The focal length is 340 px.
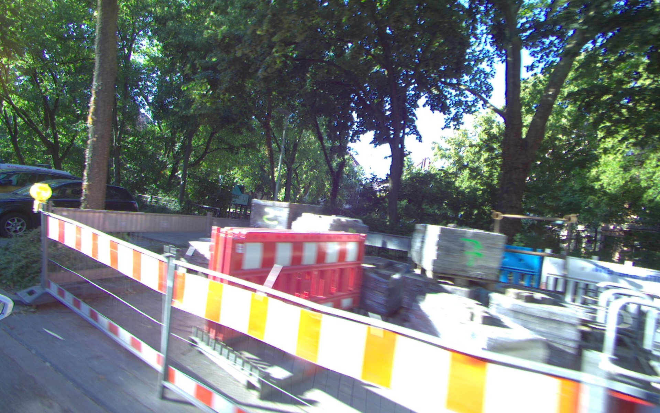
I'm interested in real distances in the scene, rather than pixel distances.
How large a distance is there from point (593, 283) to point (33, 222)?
38.7 feet

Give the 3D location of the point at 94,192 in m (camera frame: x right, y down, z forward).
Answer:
(-3.70, -0.34, 5.29)

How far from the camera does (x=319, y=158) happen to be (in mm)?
34725

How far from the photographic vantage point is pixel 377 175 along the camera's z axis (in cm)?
1593

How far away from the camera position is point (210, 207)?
57.4 feet

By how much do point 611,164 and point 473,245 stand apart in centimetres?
2652

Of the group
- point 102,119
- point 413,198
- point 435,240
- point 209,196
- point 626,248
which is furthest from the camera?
point 209,196

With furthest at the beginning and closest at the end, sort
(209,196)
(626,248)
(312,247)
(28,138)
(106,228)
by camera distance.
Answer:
(28,138) → (209,196) → (626,248) → (106,228) → (312,247)

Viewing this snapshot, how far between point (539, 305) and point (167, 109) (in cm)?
1710

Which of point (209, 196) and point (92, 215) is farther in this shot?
point (209, 196)

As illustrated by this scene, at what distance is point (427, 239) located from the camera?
4.65m

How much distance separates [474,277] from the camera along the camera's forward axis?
166 inches

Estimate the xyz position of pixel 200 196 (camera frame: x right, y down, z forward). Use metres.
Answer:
(-6.95, -1.01, 18.00)

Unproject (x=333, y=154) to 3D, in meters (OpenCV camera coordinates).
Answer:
(0.08, -2.72, 15.60)

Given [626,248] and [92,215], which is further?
[626,248]

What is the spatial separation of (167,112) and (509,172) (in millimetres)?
14914

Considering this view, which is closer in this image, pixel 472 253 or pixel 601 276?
pixel 472 253

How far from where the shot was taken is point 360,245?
4695 mm

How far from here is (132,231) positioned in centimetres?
496

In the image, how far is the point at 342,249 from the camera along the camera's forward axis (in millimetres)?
4440

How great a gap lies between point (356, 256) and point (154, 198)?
19.8 metres

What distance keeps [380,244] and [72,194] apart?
902cm

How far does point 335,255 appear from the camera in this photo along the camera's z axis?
427cm
